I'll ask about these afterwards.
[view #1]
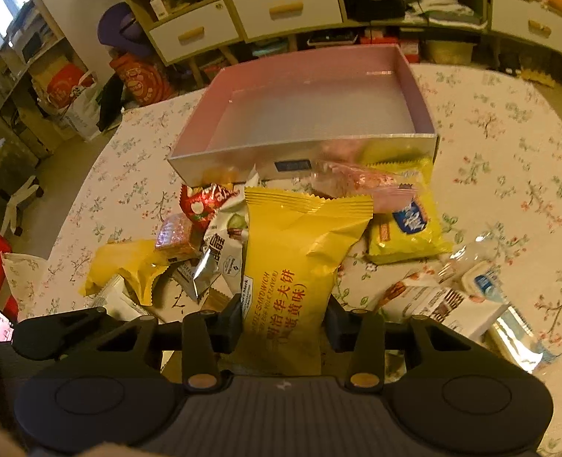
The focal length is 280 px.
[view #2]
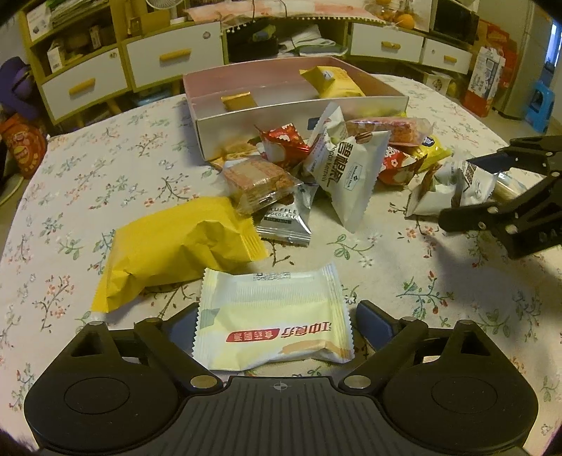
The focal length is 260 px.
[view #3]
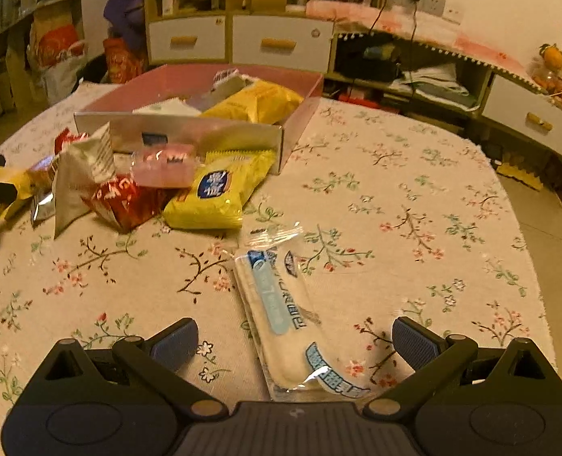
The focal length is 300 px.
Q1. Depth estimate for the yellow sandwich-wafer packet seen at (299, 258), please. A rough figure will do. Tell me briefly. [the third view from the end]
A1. 12 cm from the camera.

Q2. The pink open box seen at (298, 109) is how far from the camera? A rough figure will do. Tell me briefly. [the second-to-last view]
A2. Close to 23 cm.

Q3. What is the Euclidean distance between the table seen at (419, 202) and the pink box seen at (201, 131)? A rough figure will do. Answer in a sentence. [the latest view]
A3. It's about 20 cm.

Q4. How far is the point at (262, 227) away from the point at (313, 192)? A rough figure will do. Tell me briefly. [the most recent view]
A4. Approximately 6 cm.

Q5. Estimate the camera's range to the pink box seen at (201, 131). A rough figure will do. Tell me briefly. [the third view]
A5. Close to 25 cm.

